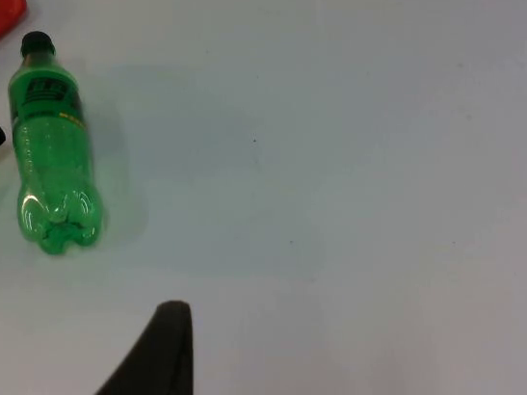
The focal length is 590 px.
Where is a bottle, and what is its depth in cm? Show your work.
Position in the image: (59, 202)
Edge pixels: (14, 148), (87, 134)
Apparent size = √((87 - 14)² + (148 - 134)²) = 74 px
Physical size ≈ 5.7 cm
Distance from the camera = focal length · physical size / apparent size = 590 · 5.7 / 74 = 45.4 cm
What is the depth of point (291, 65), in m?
0.60
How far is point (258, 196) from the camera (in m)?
0.49
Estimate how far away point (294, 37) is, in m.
0.63
